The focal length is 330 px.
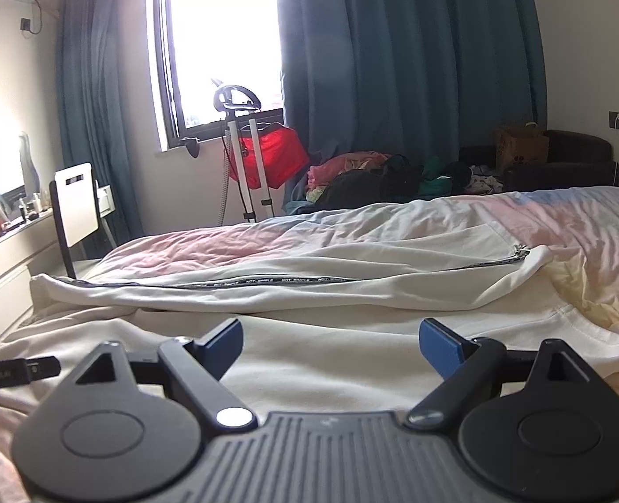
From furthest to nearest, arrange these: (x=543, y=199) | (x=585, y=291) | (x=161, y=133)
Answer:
1. (x=161, y=133)
2. (x=543, y=199)
3. (x=585, y=291)

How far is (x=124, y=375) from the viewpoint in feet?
0.219

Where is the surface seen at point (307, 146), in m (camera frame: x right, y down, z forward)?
(-0.017, -0.556, 1.689)

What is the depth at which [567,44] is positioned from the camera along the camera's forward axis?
3.706 feet

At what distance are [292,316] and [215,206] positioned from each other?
162.3 cm

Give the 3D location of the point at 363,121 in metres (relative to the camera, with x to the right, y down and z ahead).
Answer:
(0.284, -0.704, 1.664)

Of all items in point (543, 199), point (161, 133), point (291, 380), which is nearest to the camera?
point (291, 380)

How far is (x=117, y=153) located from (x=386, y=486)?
2219mm

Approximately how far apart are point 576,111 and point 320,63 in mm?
1480

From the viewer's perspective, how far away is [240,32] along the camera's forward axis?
1.636m

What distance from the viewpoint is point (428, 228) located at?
66.7 centimetres

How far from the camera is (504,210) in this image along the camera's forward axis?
66.7 cm

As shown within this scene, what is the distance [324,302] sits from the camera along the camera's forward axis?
437 millimetres

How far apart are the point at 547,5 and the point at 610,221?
166.7 centimetres

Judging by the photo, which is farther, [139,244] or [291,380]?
[139,244]

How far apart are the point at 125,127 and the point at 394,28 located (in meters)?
1.724

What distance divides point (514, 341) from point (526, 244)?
31.0 cm

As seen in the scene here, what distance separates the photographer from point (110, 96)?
5.339 feet

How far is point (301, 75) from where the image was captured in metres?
1.565

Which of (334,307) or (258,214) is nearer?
(334,307)

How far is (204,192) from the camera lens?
1903 millimetres

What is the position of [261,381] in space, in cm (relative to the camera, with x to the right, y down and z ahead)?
(-5.4, 14.1, 33.5)
